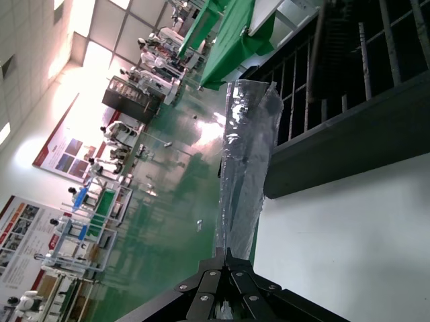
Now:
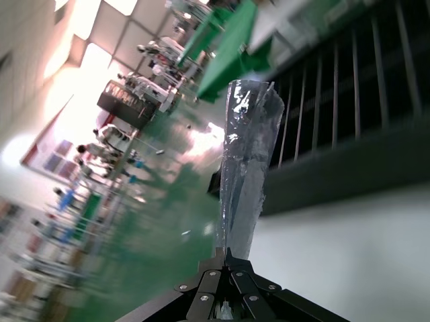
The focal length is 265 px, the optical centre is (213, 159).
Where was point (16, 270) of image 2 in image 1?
[40, 267]
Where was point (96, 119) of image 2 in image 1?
[102, 117]
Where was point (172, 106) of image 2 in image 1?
[176, 98]
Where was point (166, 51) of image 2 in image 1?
[167, 43]
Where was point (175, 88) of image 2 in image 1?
[178, 80]
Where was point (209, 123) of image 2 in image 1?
[215, 113]
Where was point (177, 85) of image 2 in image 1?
[180, 76]
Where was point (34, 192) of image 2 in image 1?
[48, 192]
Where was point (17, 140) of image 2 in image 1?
[27, 142]
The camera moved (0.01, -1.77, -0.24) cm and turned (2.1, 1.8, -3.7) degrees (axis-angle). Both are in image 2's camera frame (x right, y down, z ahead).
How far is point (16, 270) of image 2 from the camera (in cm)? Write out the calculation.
In image 1: (40, 267)
Lens distortion: small
Without the rotation = (40, 267) rotated by (-2.1, -1.8, 3.7) degrees = (18, 269)
Disparity in x = 18 - 16 = 2 px, too small to triangulate
Depth by eye ≈ 575.5 cm
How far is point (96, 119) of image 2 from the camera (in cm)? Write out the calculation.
In image 1: (102, 117)
Lens distortion: small
Without the rotation = (102, 117) rotated by (-2.1, -1.8, 3.7) degrees = (95, 119)
Disparity in x = 95 - 96 = -1 px, too small to triangulate
Depth by eye ≈ 721.0 cm
